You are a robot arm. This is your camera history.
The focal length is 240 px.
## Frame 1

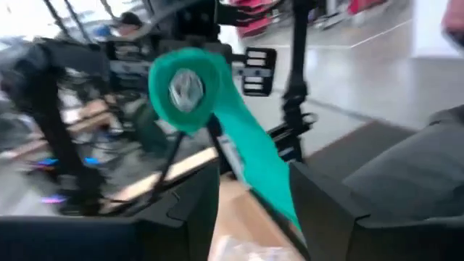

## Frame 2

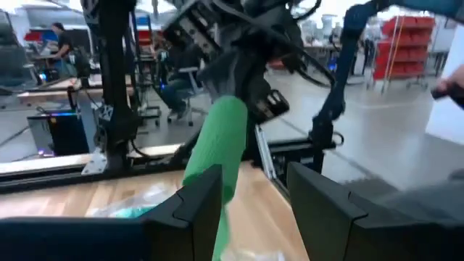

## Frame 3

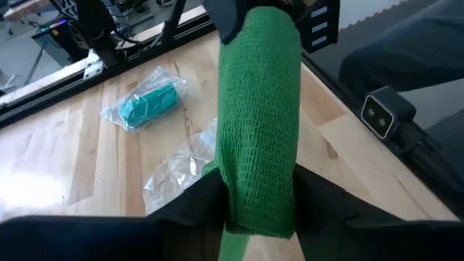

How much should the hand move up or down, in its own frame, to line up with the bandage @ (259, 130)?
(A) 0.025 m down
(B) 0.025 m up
(B)
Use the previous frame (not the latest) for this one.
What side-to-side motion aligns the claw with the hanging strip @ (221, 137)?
0.019 m left
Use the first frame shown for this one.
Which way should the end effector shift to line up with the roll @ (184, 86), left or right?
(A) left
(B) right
(A)
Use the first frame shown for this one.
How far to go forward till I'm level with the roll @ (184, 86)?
0.017 m
